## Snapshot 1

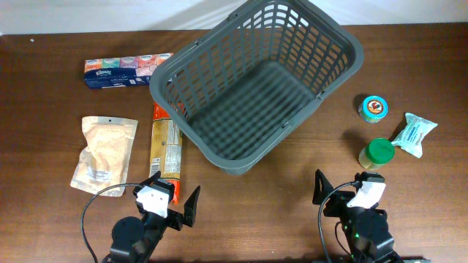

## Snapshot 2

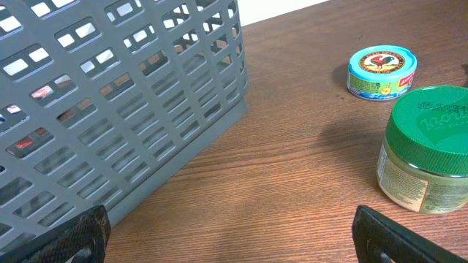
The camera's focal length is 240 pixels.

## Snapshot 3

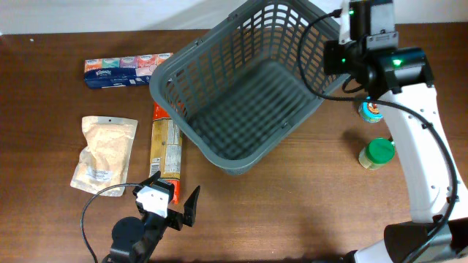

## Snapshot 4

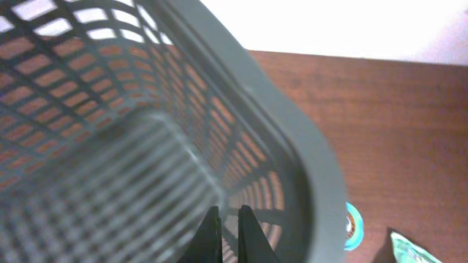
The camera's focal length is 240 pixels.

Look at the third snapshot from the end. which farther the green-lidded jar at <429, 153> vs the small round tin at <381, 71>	small round tin
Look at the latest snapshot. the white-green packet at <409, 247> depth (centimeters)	35.8
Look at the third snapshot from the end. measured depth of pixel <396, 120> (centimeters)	16.7
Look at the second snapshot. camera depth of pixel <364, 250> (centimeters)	8.7
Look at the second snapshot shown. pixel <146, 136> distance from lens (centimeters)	23.7
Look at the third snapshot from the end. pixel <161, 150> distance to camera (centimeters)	27.2
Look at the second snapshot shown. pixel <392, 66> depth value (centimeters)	28.2
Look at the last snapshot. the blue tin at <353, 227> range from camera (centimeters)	35.0
